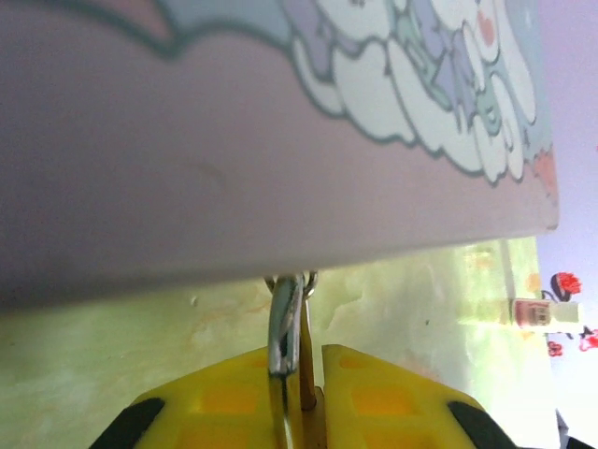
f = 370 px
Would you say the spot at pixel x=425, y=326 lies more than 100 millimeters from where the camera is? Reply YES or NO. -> YES
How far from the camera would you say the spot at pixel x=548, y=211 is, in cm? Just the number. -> 9.6
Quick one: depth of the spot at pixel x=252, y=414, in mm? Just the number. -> 60
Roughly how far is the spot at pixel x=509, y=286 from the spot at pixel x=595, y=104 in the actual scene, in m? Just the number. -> 0.320
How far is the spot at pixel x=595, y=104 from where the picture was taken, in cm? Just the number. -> 48.0
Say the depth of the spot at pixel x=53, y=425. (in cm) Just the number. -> 7.3
